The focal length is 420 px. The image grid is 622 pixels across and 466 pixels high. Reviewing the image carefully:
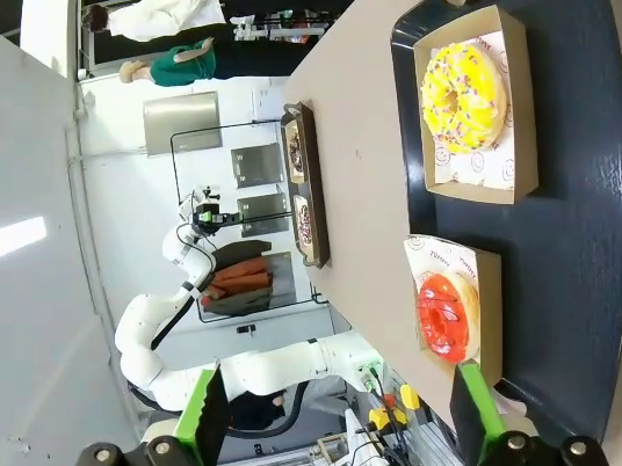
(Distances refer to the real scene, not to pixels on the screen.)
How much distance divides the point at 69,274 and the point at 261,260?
6.478 ft

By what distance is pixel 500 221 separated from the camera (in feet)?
1.114

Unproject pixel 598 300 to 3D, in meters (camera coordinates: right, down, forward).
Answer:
(0.197, 0.044, 0.240)

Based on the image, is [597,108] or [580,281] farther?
[580,281]

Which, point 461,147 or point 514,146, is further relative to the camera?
point 461,147

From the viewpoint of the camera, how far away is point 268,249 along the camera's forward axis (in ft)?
14.470

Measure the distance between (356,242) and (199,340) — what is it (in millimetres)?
4077

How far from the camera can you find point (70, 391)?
9.413 feet

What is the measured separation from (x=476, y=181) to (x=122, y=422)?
456.3 centimetres

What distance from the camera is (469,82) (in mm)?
296

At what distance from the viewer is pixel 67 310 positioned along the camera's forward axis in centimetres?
321.1

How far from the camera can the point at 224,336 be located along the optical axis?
176.40 inches

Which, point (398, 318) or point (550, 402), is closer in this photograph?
point (550, 402)

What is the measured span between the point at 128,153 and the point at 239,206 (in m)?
1.324

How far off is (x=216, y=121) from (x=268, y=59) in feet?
4.988

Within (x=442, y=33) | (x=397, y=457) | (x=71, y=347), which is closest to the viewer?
(x=442, y=33)

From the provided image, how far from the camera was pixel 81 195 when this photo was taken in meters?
3.858

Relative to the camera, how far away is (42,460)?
6.906ft

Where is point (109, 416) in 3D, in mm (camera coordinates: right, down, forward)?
(-2009, 1773, 3551)

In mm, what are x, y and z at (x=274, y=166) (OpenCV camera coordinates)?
(-384, -699, 4371)

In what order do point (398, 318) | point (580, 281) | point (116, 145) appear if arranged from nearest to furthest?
point (580, 281) → point (398, 318) → point (116, 145)

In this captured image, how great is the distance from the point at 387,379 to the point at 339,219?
50.4cm

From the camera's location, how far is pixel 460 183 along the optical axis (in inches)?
14.39
